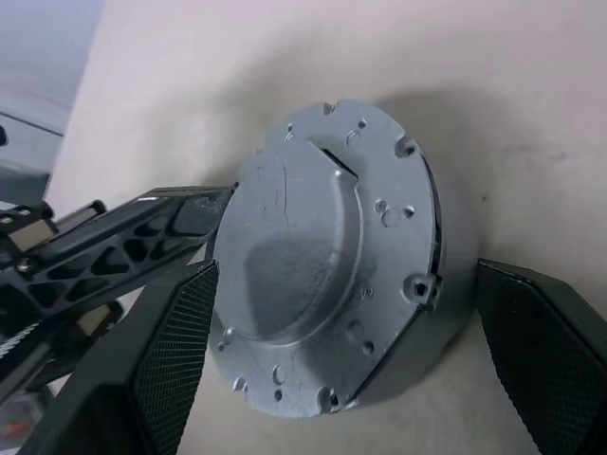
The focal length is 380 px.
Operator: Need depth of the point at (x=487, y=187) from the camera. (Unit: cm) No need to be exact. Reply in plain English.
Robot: From the look of it, the point at (x=487, y=187) is 10 centimeters from the camera.
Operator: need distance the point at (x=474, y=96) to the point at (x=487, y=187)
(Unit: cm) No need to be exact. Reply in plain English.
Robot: The point at (x=487, y=187) lies at a distance from the point at (x=474, y=96) of about 3 centimeters.
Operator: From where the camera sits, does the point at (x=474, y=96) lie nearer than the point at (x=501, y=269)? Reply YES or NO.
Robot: NO
